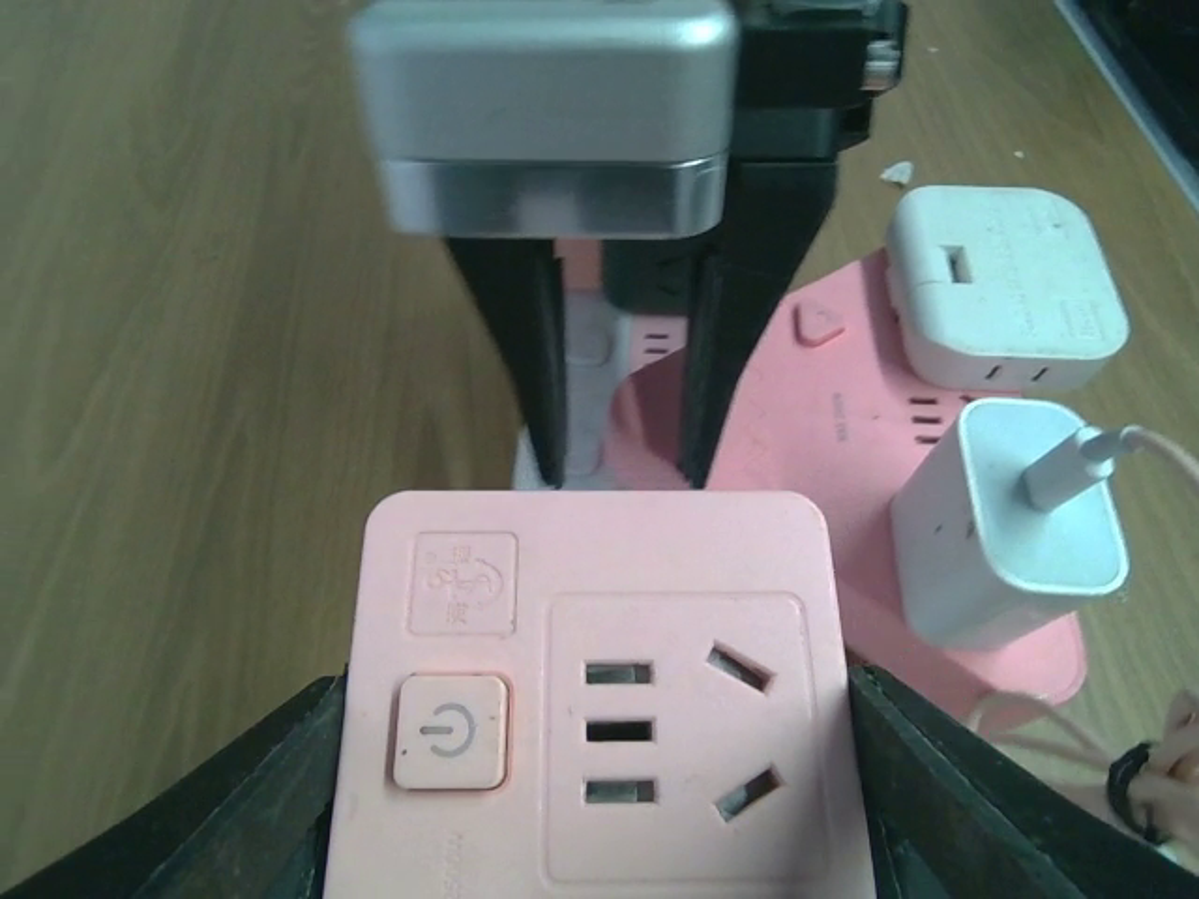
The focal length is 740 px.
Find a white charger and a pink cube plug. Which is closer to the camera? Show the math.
White charger: pixel (1003, 527), depth ≈ 14.4 cm
Pink cube plug: pixel (591, 564), depth ≈ 9.1 cm
Compare the depths: 9.1 < 14.4
Closer to the camera: pink cube plug
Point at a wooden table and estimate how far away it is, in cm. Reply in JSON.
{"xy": [227, 281], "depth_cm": 31.2}
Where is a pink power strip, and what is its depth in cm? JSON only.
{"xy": [825, 401], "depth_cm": 20.4}
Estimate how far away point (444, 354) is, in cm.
29.0
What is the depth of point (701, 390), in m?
0.165
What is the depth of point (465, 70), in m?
0.083
